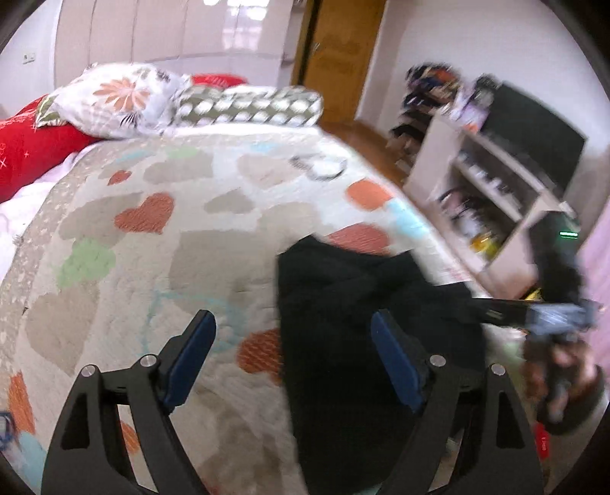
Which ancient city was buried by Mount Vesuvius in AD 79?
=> Pompeii
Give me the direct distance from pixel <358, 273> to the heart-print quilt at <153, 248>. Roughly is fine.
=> 23 centimetres
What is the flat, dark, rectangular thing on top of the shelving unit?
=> A TV or monitor screen
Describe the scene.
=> A bedroom has a bed with a patterned cover, several pillows at its head and a piece of black cloth lying on it. To the right are a cluttered shelving unit with a dark screen on top and a hand holding a black gripper device. A wooden door and a rack of assorted items are in the background.
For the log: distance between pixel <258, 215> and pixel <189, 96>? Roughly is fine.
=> 44 centimetres
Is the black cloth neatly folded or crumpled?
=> Crumpled
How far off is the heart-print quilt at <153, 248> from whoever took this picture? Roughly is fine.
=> 23 centimetres
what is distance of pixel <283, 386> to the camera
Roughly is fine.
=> 16 centimetres
